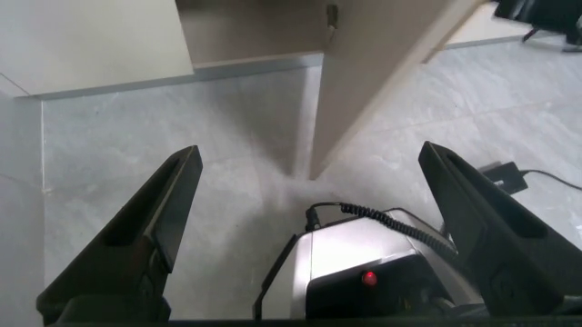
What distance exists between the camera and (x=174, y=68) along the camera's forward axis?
763mm

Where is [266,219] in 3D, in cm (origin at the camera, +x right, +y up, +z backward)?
(-6.3, -14.3, -82.7)

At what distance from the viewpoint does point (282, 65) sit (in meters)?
0.974

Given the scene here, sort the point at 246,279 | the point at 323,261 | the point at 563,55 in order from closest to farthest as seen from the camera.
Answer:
the point at 323,261, the point at 246,279, the point at 563,55

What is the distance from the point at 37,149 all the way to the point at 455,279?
1039mm

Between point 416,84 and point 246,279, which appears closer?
point 246,279

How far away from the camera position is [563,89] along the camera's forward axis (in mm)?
1140

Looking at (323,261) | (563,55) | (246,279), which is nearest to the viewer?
(323,261)

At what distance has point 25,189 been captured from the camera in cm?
69.4

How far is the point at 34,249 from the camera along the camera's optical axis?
2.245ft

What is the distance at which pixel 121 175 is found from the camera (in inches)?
31.66

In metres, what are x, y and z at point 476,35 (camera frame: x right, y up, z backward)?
(0.643, 0.454, -1.000)

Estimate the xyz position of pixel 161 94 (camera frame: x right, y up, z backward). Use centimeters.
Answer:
(-39.5, 22.6, -90.8)

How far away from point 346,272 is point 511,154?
0.839 metres

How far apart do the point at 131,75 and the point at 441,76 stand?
101.4 centimetres

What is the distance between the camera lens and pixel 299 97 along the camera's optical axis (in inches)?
38.49

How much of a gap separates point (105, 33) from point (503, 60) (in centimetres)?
132.6

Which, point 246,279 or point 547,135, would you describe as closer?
point 246,279

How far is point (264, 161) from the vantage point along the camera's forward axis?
884 millimetres

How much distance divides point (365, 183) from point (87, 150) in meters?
0.802

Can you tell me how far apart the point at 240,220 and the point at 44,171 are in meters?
0.532

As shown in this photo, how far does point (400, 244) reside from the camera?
60.3cm

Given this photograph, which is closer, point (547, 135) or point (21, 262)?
point (21, 262)
